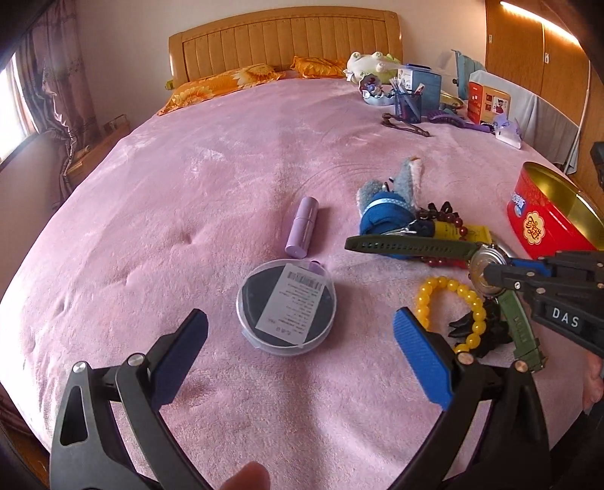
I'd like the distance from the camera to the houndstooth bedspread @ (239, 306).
I can't spot any houndstooth bedspread.
Give a pixel on the pen holder, and its distance along the optical axis in metres.
(407, 104), 0.517 m
Could you estimate how far the pink bedspread @ (211, 178) is from the camera?
0.360 m
Camera distance of the blue plush toy @ (389, 212)?
0.181 m
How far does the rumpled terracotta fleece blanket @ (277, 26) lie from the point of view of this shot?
I can't see the rumpled terracotta fleece blanket here.
What distance is pixel (495, 280) from the camera at?
0.133 m
Which object lies further away from the lens, pixel (359, 383) or pixel (459, 224)?
pixel (459, 224)
